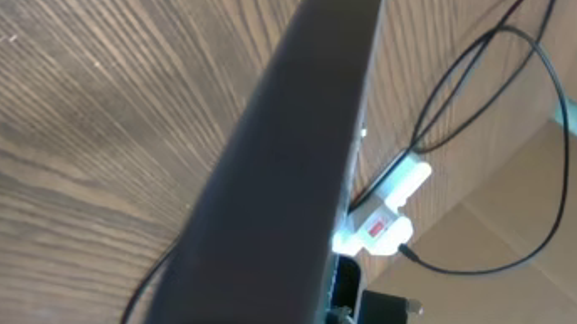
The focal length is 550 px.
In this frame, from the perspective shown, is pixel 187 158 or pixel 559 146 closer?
pixel 187 158

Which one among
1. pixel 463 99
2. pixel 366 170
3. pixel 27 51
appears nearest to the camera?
pixel 27 51

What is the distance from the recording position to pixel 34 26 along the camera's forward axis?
0.21 m

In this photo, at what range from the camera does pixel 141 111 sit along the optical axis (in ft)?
0.92

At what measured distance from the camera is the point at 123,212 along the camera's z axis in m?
0.33

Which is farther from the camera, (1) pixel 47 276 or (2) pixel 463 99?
(2) pixel 463 99

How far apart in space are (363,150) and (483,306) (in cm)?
51.5

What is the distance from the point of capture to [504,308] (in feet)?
2.94

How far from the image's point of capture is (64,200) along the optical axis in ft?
0.94

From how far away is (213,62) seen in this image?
29.4cm

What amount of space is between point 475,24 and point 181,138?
11.99 inches

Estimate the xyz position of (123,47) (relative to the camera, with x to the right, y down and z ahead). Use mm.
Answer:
(-76, -53, 244)

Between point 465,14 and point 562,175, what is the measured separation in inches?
23.84

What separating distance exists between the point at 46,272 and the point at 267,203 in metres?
0.30

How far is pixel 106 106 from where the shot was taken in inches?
10.34

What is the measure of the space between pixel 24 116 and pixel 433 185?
2.057 ft

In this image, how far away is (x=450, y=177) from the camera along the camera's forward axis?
79.8cm

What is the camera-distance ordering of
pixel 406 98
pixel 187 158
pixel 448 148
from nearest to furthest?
pixel 187 158, pixel 406 98, pixel 448 148

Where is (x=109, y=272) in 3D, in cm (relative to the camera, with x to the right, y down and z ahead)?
(-12.4, 7.6, 36.6)

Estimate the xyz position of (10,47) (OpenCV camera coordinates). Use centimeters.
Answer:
(-11.0, -4.5, 20.6)

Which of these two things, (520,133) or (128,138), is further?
(520,133)

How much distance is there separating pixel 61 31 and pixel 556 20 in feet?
1.91

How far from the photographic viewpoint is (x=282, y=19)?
309 millimetres
